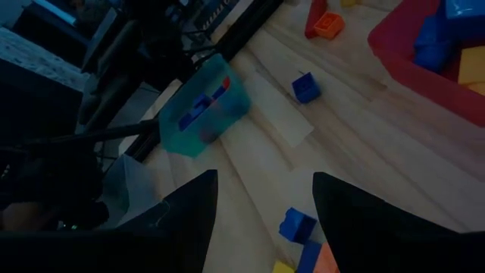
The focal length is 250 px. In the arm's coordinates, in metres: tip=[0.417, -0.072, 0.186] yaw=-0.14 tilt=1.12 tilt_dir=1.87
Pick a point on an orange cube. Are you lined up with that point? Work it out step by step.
Orange cube: pixel (330, 23)
Where the gripper would land if lowered straight down: (388, 244)
Gap right in the image ≈ 0.018 m (measured parallel to the ground, though from here the point appears left of the landing spot)
Gap up in the image ≈ 0.312 m
Image right, in the arm's axes = (cos(yaw), sin(yaw)) = (cos(-0.14), sin(-0.14)) = (0.990, -0.140)
Image up, in the arm's axes = (-sin(yaw), cos(yaw)) = (0.140, 0.990)
Move = gap right × image right + gap up × image up = 0.018 × (0.990, -0.140) + 0.312 × (0.140, 0.990) = (0.061, 0.306) m
New position = tip + move = (0.417, -0.072) + (0.061, 0.306) = (0.478, 0.234) m
Distance to move = √(0.061² + 0.306²) = 0.312 m
Lined up (within 0.02 m)? 0.312 ≥ 0.02, so no
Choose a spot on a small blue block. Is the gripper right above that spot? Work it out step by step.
Small blue block: pixel (433, 54)
Where the gripper would land if lowered straight down: (388, 244)
Gap right in the image ≈ 0.102 m
Gap up in the image ≈ 0.166 m
Image right, in the arm's axes = (cos(yaw), sin(yaw)) = (cos(-0.14), sin(-0.14)) = (0.990, -0.140)
Image up, in the arm's axes = (-sin(yaw), cos(yaw)) = (0.140, 0.990)
Move = gap right × image right + gap up × image up = 0.102 × (0.990, -0.140) + 0.166 × (0.140, 0.990) = (0.124, 0.150) m
New position = tip + move = (0.417, -0.072) + (0.124, 0.150) = (0.541, 0.078) m
Distance to move = √(0.124² + 0.150²) = 0.195 m
Lined up (within 0.02 m)? 0.195 ≥ 0.02, so no
